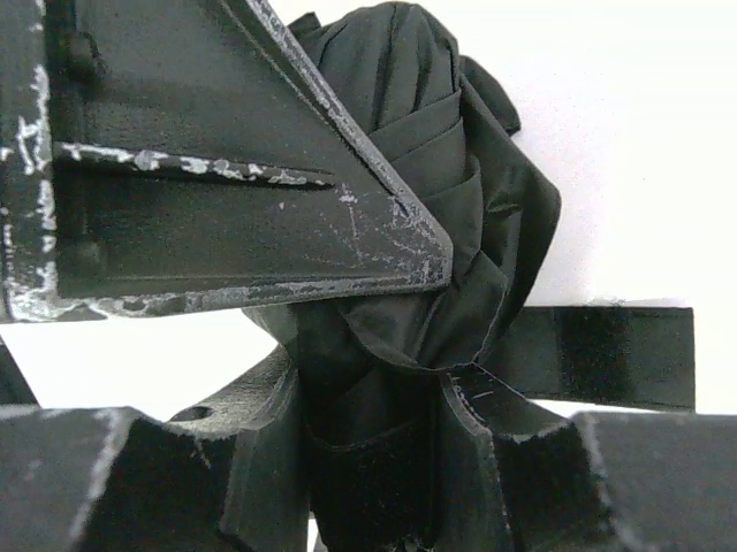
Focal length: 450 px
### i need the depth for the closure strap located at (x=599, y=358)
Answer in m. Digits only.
0.135

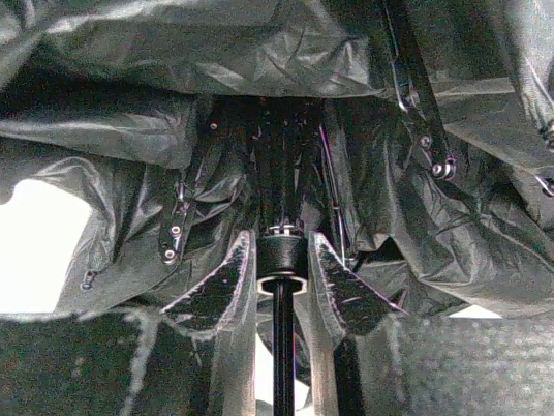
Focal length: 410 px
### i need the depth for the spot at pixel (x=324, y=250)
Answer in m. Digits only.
0.122

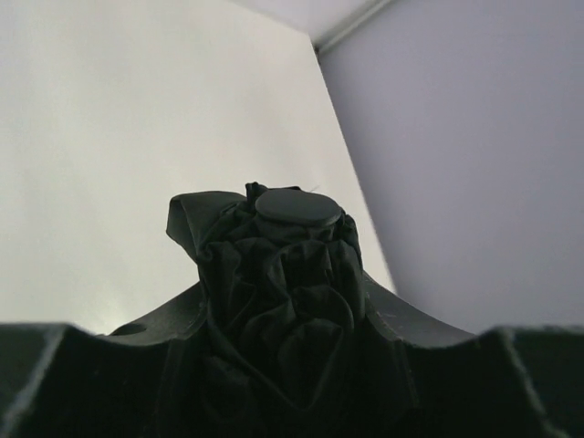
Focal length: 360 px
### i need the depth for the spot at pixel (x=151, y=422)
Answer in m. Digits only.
0.063

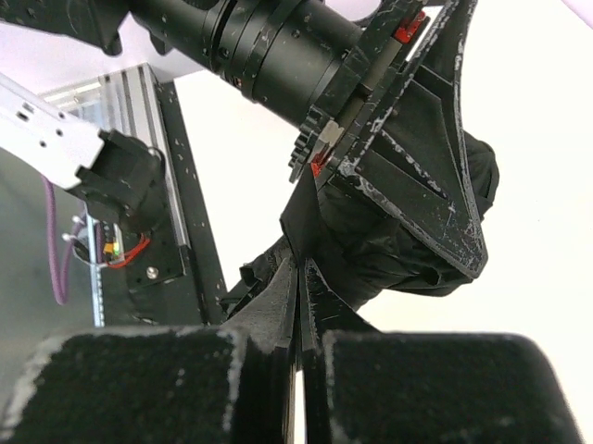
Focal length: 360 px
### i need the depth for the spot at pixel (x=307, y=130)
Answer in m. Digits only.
0.148

